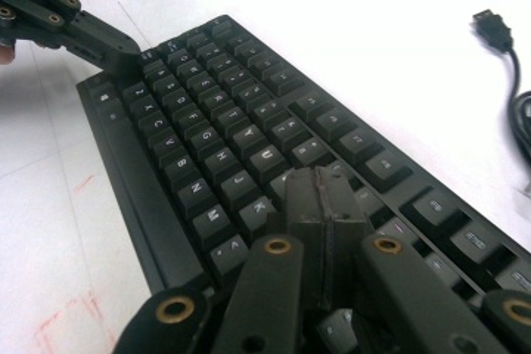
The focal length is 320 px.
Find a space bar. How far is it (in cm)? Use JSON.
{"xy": [179, 266], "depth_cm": 13.1}
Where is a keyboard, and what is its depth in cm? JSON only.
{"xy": [223, 120], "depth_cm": 17.7}
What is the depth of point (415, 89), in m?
0.204
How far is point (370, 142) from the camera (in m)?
0.154
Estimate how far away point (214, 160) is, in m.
0.161
